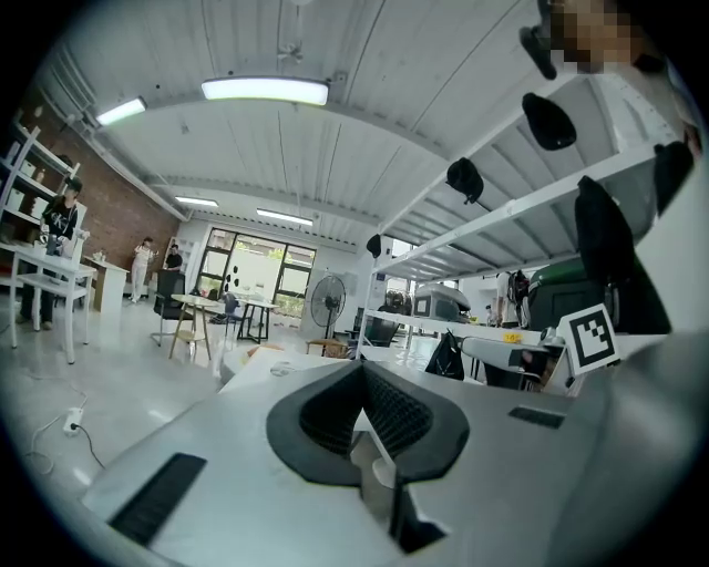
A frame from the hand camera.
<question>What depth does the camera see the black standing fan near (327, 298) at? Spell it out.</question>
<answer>two hundred forty-eight centimetres</answer>
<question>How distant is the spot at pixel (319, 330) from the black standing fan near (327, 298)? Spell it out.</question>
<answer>two hundred six centimetres</answer>
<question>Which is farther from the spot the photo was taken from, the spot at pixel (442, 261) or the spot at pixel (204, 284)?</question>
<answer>the spot at pixel (204, 284)</answer>
